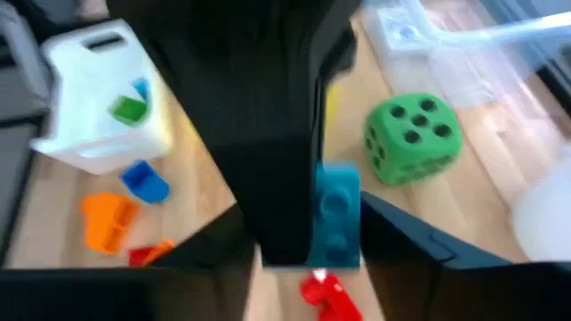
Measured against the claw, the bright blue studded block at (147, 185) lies left.
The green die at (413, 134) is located 23cm from the end effector's fingertips.
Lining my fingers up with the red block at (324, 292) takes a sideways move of 3cm right.
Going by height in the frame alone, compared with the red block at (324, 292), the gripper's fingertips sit higher.
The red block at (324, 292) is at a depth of 28cm.
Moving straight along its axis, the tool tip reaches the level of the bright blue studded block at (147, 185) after 19cm.
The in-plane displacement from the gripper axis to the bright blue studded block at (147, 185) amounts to 16cm left and 9cm down.
